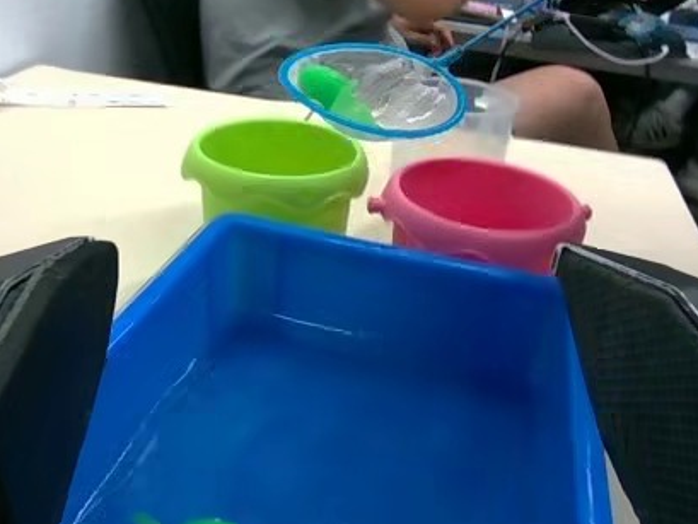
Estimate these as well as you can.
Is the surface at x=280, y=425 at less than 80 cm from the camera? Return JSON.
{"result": true}

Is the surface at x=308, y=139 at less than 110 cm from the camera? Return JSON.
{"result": true}

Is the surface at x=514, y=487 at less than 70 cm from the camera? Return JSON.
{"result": true}

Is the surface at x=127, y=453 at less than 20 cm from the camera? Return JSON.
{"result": false}

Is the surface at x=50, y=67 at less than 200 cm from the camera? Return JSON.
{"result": true}

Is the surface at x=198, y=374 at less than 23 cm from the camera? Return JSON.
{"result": false}

